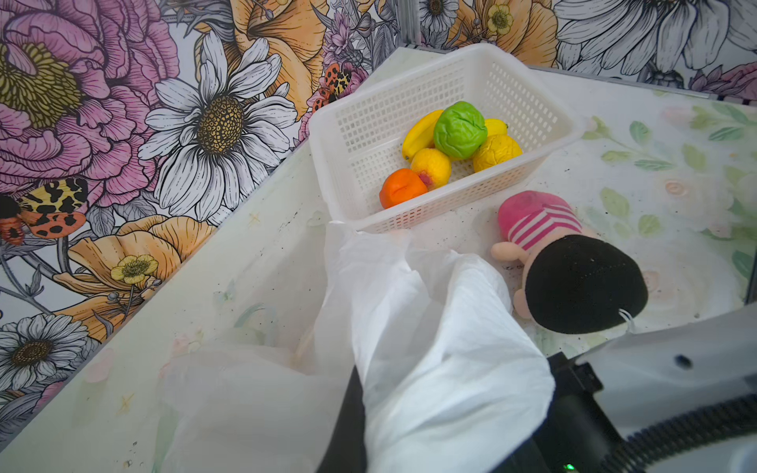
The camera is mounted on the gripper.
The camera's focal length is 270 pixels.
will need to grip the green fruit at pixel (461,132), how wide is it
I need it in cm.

About 7.0 cm, judging by the image.

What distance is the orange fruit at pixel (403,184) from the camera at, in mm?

Depth: 401 mm.

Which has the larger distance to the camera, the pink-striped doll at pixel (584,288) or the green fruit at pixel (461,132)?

The green fruit is the more distant one.

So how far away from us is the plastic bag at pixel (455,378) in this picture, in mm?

Roughly 68 mm.

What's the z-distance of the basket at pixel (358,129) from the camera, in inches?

That's 20.2 in.

